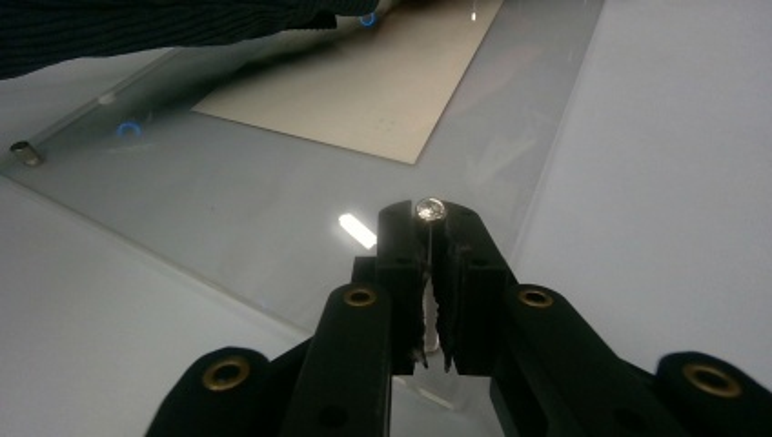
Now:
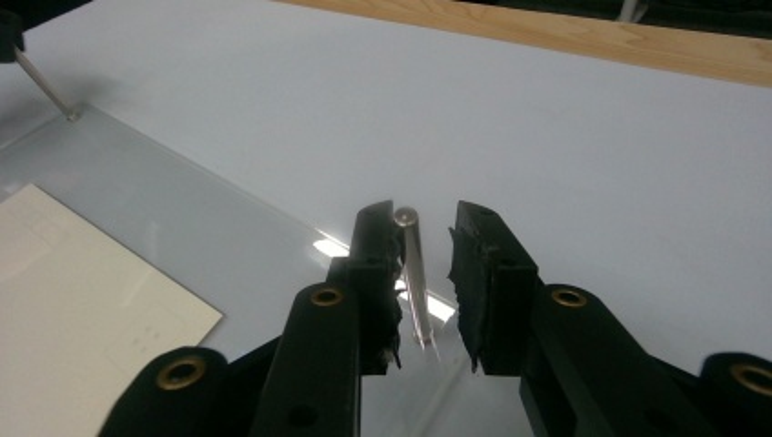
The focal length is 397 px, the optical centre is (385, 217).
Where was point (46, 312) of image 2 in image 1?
[331, 119]
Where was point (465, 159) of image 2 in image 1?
[699, 60]
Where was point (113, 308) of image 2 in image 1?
[394, 123]
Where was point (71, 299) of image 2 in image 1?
[351, 114]
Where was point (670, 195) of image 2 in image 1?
out of view
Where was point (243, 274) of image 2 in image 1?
[510, 113]
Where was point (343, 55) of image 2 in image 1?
out of view
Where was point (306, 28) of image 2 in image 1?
out of view
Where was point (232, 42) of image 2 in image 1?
out of view
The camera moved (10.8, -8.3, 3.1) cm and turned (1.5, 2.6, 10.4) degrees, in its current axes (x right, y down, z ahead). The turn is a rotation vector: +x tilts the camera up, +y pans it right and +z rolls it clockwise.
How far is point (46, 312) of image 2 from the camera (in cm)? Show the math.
Match in image 1: (331, 119)
Lens distortion: small
With the camera's turn undone = (331, 119) rotated by (-1.5, -2.6, -10.4) degrees = (297, 142)
Shift in x = 297 - 46 = 251 px
Pixels from centre = 297 - 385 = -88 px
Depth = (focal length * move right - pixels from centre * move ahead) / shift = (397 * 10.8 - (-88) * 3.1) / 251 = (4287.6 - (-272.8)) / 251 = 4560.4 / 251 = 18.2 cm
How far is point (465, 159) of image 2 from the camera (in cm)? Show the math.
Match in image 1: (699, 60)
Lens distortion: small
With the camera's turn undone = (699, 60) rotated by (-1.5, -2.6, -10.4) degrees = (637, 27)
Shift in x = 637 - 465 = 172 px
Pixels from centre = 637 - 385 = 252 px
Depth = (focal length * move right - pixels from centre * move ahead) / shift = (397 * 10.8 - 252 * 3.1) / 172 = (4287.6 - 781.2) / 172 = 3506.4 / 172 = 20.4 cm
